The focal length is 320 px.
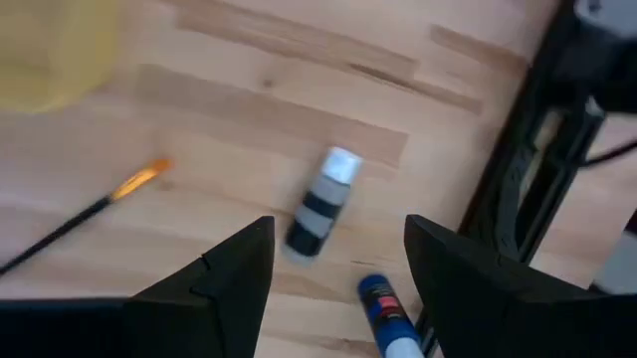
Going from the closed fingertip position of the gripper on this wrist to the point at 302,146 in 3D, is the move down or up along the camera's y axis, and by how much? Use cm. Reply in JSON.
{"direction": "up", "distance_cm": 4.3}

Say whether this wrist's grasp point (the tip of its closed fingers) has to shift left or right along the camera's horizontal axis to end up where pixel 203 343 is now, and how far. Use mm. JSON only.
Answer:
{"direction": "left", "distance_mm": 29}

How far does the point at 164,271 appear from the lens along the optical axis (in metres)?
0.295

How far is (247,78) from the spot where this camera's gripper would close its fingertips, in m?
0.180

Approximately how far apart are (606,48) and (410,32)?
13.0 centimetres

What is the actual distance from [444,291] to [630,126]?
1.127 feet

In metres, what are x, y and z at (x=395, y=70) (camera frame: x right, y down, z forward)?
(0.063, -0.085, 0.260)

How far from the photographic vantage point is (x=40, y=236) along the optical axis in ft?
0.890

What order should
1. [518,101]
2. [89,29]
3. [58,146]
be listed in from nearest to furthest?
[89,29], [58,146], [518,101]

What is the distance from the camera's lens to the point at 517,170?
276 millimetres

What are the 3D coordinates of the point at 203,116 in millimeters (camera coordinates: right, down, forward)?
(-89, -46, 255)

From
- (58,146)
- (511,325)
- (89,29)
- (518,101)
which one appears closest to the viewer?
(511,325)

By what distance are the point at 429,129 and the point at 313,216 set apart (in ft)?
0.411

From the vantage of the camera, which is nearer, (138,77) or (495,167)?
(138,77)

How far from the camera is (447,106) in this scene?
275 millimetres

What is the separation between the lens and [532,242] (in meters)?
0.305

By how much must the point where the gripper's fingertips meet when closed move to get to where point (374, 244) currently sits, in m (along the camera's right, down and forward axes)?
(0.045, 0.047, 0.202)

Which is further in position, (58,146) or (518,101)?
(518,101)

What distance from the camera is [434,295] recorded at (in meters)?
0.089

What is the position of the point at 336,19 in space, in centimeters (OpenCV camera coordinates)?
(1.5, -11.7, 24.3)

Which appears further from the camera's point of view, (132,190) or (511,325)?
(132,190)

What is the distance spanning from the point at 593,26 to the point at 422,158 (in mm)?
157

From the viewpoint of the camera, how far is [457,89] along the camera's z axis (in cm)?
27.1

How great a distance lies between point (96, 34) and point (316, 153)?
18.2cm

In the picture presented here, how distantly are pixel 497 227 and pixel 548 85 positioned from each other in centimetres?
12.3

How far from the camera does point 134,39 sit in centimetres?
23.2

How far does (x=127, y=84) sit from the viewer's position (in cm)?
24.1
